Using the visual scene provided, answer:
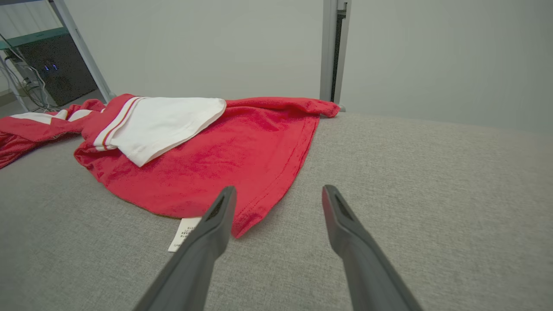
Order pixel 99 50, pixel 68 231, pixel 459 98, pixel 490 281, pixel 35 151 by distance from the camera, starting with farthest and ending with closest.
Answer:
pixel 99 50 > pixel 459 98 > pixel 35 151 > pixel 68 231 > pixel 490 281

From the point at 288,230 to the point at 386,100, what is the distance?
61.0cm

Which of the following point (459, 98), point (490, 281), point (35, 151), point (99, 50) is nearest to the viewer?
point (490, 281)

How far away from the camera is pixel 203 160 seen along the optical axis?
0.789 feet

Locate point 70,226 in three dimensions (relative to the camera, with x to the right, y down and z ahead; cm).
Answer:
(-20.2, 5.3, 20.3)

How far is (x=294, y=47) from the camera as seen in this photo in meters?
0.620

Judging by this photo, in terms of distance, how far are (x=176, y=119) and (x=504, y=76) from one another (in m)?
0.745

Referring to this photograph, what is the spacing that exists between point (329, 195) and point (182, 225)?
0.473 feet

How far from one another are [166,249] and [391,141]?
0.279 m

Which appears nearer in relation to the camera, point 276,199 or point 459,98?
point 276,199

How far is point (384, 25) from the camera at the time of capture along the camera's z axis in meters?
0.518

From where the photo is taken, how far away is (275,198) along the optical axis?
193 millimetres

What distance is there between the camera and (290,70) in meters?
0.665

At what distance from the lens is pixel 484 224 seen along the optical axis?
16.8 cm

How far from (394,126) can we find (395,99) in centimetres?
37.4

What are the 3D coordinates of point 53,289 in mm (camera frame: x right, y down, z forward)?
(-177, 93, 160)

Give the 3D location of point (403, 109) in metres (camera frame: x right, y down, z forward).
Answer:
(0.378, -0.186, 0.627)

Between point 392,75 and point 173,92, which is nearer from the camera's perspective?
point 392,75

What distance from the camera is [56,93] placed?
5.354 feet

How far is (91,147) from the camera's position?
0.745 feet

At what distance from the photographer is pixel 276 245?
0.168 meters

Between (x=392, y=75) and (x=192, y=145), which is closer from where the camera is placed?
(x=192, y=145)

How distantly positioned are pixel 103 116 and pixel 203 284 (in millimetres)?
293
